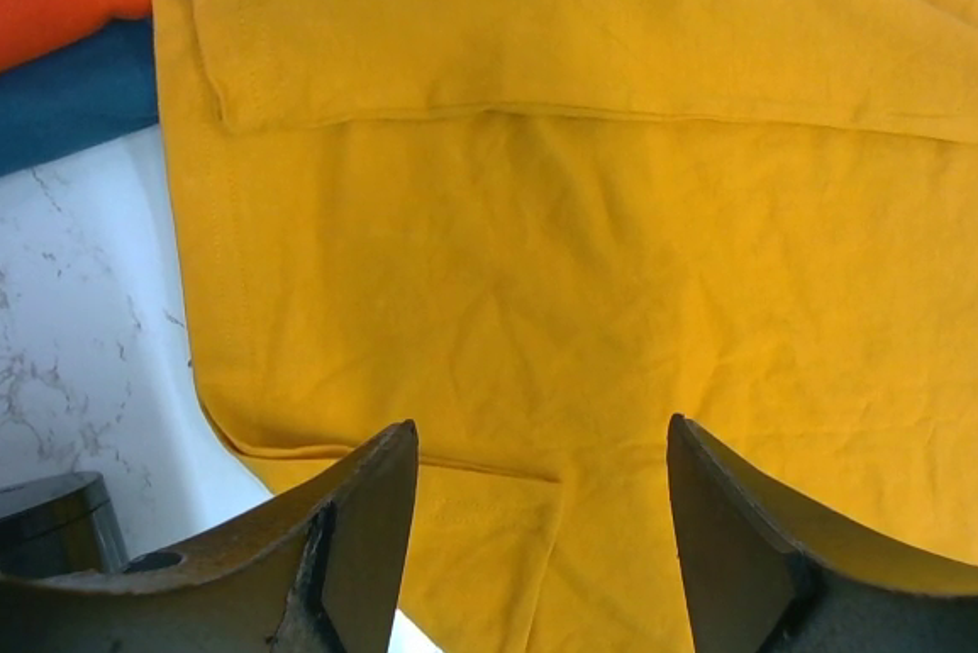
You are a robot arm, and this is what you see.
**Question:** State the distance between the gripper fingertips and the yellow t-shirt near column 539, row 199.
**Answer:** 134 mm

